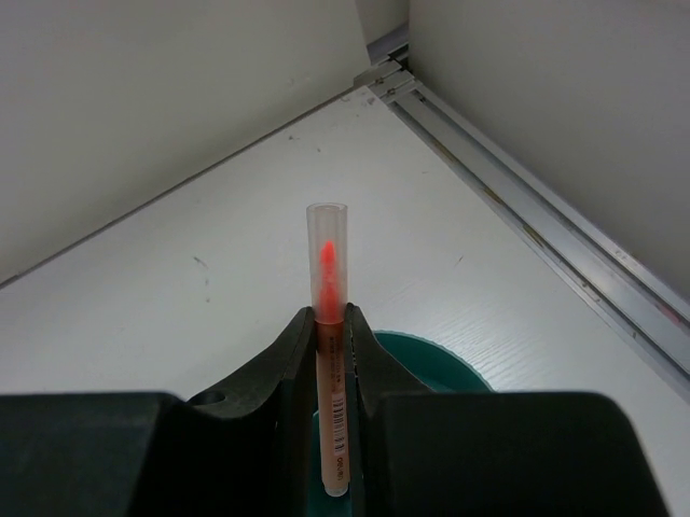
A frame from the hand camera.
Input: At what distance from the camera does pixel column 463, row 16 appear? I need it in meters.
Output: It's 0.425 meters away.
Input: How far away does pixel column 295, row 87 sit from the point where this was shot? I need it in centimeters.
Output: Its depth is about 50.3 centimeters.
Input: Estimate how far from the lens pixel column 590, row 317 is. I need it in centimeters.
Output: I'd estimate 30.5 centimeters.
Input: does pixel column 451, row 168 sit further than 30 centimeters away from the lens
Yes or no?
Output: Yes.
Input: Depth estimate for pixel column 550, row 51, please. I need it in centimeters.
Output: About 34.4 centimeters.
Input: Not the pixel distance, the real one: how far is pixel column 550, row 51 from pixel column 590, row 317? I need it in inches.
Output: Around 8.5 inches.
